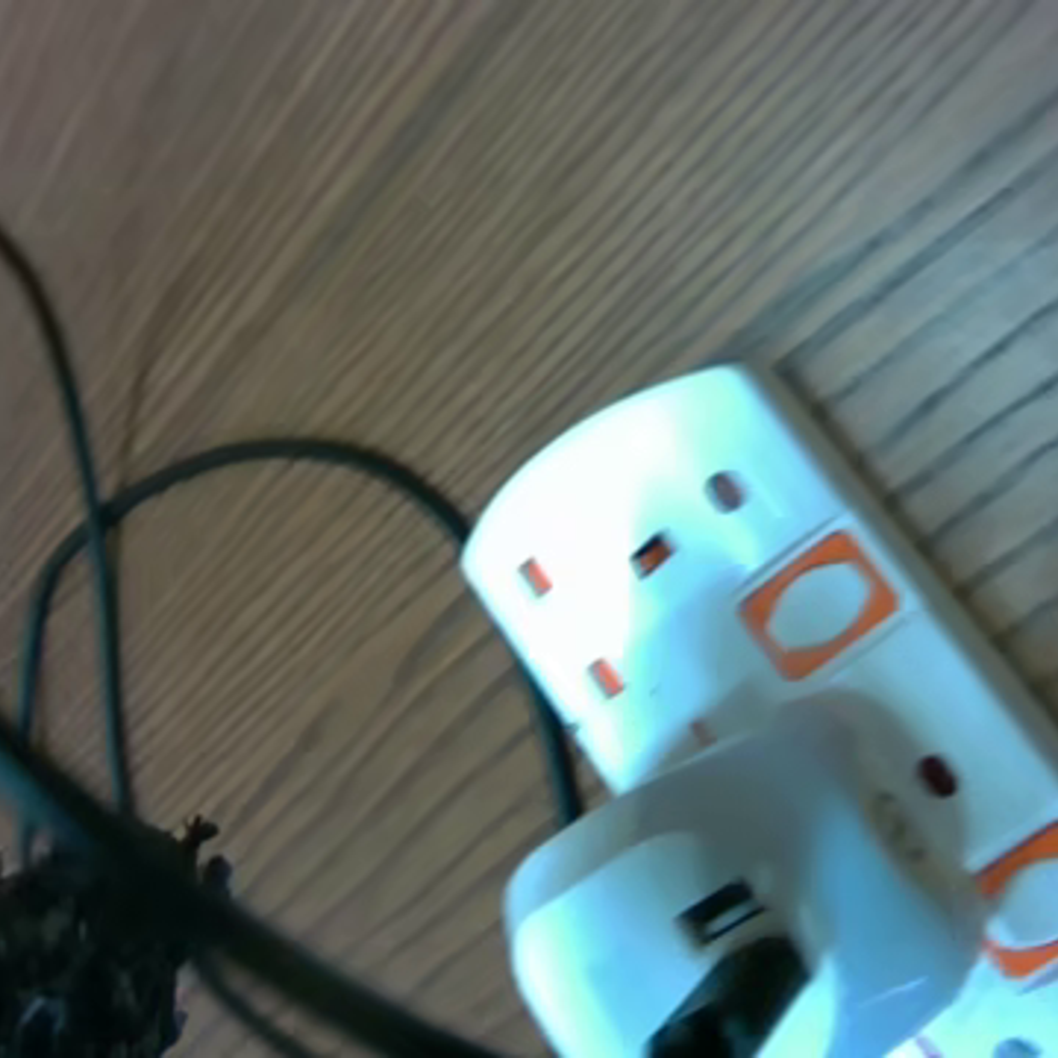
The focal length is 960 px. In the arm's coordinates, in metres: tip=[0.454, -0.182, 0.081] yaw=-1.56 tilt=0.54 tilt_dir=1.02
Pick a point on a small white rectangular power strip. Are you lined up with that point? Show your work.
Small white rectangular power strip: at (706, 586)
Where the gripper would land: (782, 754)
Offset right in the image ≈ -0.023 m
Offset up in the image ≈ 0.016 m
Image right, in the arm's axes = (cos(yaw), sin(yaw)) = (cos(-1.56), sin(-1.56)) = (0.011, -1.000)
Image up, in the arm's axes = (-sin(yaw), cos(yaw)) = (1.000, 0.011)
Move = offset right × image right + offset up × image up = -0.023 × (0.011, -1.000) + 0.016 × (1.000, 0.011) = (0.016, 0.023) m
Goal = tip + move = (0.454, -0.182) + (0.016, 0.023) = (0.470, -0.159) m
Distance to move = √(0.016² + 0.023²) = 0.028 m
Lined up (within 0.02 m)? 0.028 ≥ 0.02, so no
